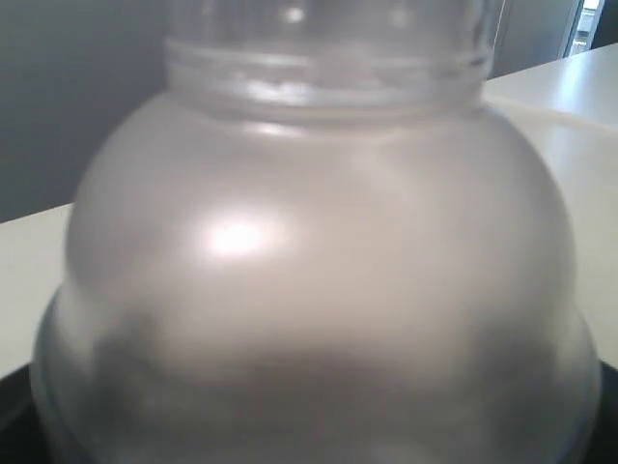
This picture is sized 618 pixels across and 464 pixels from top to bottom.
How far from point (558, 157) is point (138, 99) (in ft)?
2.052

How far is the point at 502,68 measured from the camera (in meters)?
1.680

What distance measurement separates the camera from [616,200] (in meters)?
0.503

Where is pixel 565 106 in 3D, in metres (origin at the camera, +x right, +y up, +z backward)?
(0.394, 0.158, -0.733)

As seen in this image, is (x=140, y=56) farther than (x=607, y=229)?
Yes

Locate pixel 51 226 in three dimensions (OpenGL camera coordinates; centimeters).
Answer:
(-21.8, -1.4, -40.9)

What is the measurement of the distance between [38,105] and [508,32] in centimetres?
147.1

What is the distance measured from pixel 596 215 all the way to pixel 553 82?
475 mm

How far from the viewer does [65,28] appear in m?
0.669

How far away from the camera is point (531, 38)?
1743mm

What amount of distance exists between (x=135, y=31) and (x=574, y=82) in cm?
75.3

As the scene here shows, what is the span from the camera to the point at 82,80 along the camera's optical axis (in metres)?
0.709

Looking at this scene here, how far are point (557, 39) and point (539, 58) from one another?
0.138 meters

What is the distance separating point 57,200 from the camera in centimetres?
75.7

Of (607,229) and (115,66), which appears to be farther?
(115,66)

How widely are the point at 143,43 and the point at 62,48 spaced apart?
0.385 ft

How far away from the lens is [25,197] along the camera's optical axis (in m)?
0.729

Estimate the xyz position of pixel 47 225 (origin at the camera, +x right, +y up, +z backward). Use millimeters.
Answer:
(-222, -13, -410)

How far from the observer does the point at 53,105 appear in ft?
2.296

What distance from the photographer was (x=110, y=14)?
69.9cm
